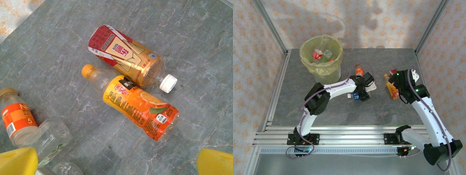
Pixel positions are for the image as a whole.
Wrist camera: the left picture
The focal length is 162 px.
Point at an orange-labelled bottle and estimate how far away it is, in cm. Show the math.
Pixel: (137, 106)
Opposite edges: (118, 110), (134, 84)
Size in the image = √((134 - 118)² + (110 - 84)²) = 31 px
Real size ≈ 5.4 cm
Depth = focal length · real size / size in the image = 162 · 5.4 / 31 = 28.2 cm
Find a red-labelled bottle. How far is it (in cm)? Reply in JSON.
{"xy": [125, 54], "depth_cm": 28.6}
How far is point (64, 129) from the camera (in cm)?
34.0
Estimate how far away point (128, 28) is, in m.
0.373
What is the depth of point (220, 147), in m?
0.265
